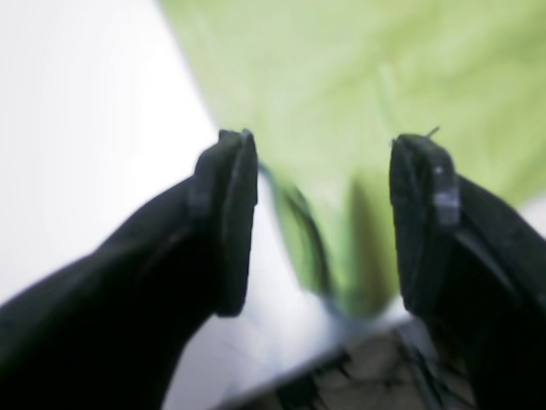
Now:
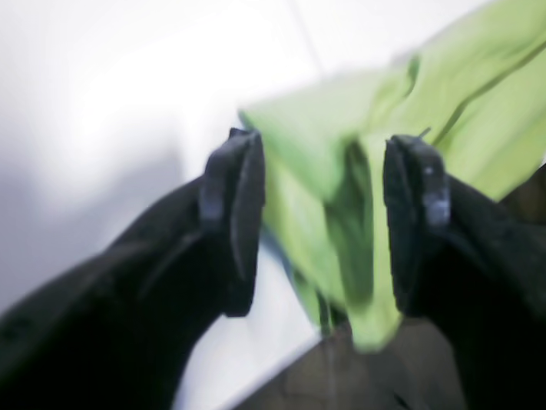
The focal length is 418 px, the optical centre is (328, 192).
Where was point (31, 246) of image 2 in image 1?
[42, 201]
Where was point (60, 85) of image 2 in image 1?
[91, 69]
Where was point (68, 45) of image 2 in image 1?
[103, 39]
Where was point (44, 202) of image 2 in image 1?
[60, 164]
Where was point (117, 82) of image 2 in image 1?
[136, 69]
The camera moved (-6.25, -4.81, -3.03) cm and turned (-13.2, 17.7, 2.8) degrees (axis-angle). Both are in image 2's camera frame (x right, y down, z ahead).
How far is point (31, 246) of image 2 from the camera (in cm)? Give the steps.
Same point in image 1: (42, 201)
Lens distortion: small
Corrected for the turn = (42, 201) rotated by (13.2, -17.7, -2.8) degrees = (-221, 112)
Parallax in x = -221 - 31 = -252 px
Pixels from centre = -221 - 328 = -549 px
Depth = (focal length × move right - pixels from centre × move ahead) / parallax = (418 × (-6.25) - (-549) × (-3.03)) / (-252) = (-2612.5 - 1663.47) / (-252) = -4275.97 / (-252) = 17.0 cm
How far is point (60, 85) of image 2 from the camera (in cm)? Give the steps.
Same point in image 1: (91, 69)
Lens distortion: small
Corrected for the turn = (91, 69) rotated by (13.2, -17.7, -2.8) degrees = (-186, -84)
Parallax in x = -186 - 60 = -246 px
Pixels from centre = -186 - 328 = -514 px
Depth = (focal length × move right - pixels from centre × move ahead) / parallax = (418 × (-6.25) - (-514) × (-3.03)) / (-246) = (-2612.5 - 1557.42) / (-246) = -4169.92 / (-246) = 17.0 cm
